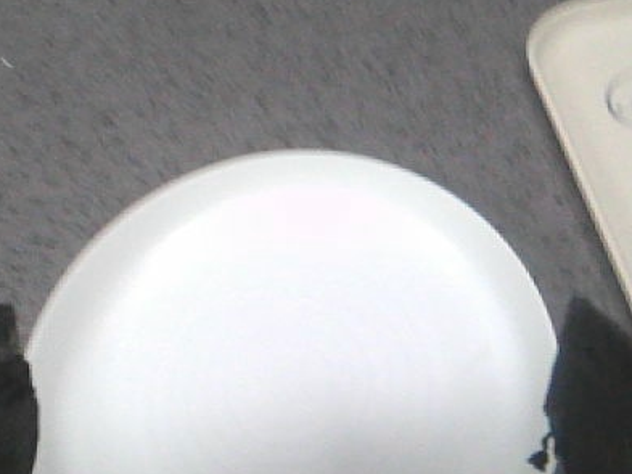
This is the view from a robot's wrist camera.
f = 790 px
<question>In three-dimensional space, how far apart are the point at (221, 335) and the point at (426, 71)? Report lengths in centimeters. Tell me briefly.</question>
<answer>About 15.6 cm, straight-line.</answer>
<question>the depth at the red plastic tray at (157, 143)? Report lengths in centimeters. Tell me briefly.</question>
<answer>I can't answer that: there isn't a red plastic tray in the photo.</answer>
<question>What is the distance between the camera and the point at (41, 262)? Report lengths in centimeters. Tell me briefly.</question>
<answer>Estimated at 32.5 cm.</answer>
